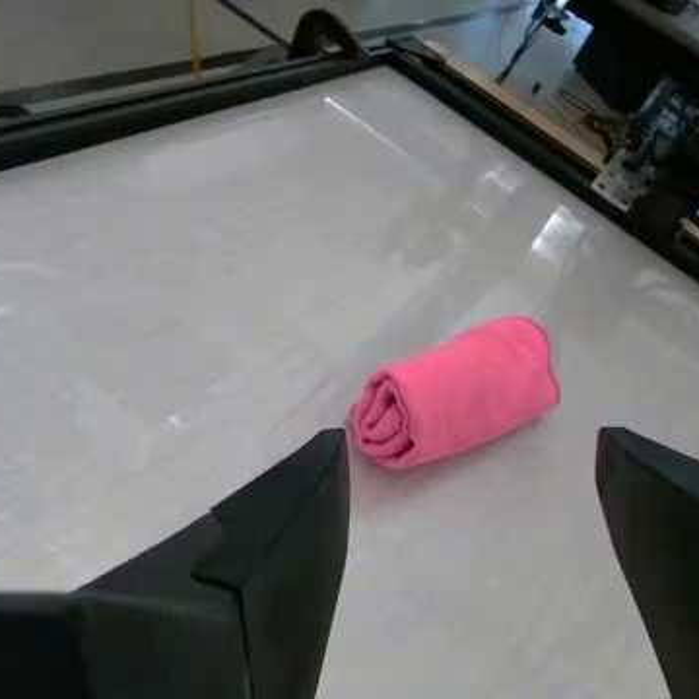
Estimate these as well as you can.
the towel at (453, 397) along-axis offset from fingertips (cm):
20.9
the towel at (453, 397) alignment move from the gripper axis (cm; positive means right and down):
1.0, 7.8
